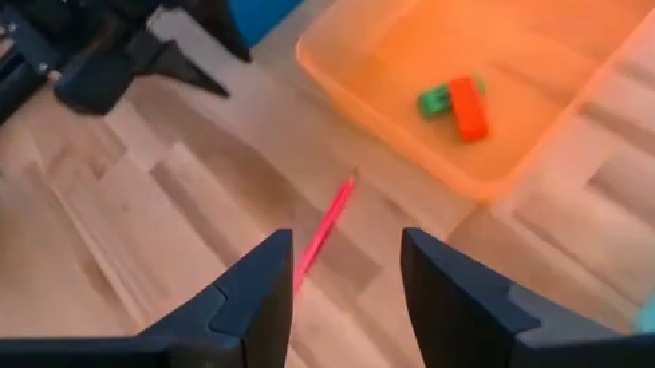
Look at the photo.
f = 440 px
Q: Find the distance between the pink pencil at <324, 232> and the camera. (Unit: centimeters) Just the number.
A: 33.9
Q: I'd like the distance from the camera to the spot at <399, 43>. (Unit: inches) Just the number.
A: 15.1
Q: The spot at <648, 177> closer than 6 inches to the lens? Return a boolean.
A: False
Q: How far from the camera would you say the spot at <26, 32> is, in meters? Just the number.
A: 0.265
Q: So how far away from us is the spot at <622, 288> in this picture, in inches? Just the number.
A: 10.9
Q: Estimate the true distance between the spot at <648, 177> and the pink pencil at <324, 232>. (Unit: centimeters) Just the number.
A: 22.5
